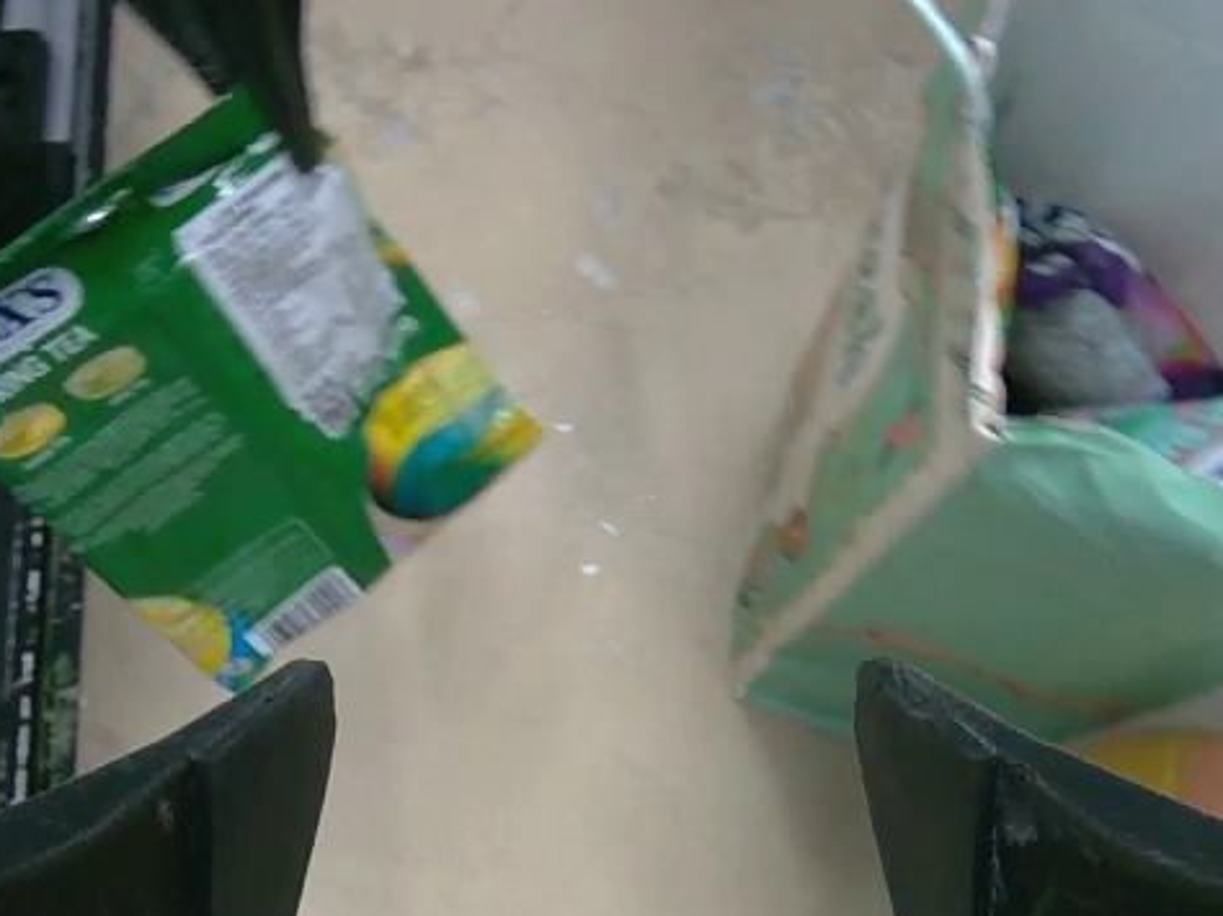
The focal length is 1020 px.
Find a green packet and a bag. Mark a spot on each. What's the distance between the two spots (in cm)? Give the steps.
Green packet: pixel (207, 370), depth ≈ 26.0 cm
Bag: pixel (1090, 571), depth ≈ 22.7 cm
Difference in the image plane ≈ 21.8 cm
Depth difference = 26.0 - 22.7 = 3.3 cm
Total distance = √(difference in the image plane² + depth difference²) = √(21.8² + 3.3²) = 22.0 cm
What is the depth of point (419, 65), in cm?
54.9
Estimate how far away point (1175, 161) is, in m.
0.341
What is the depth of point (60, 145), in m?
0.529
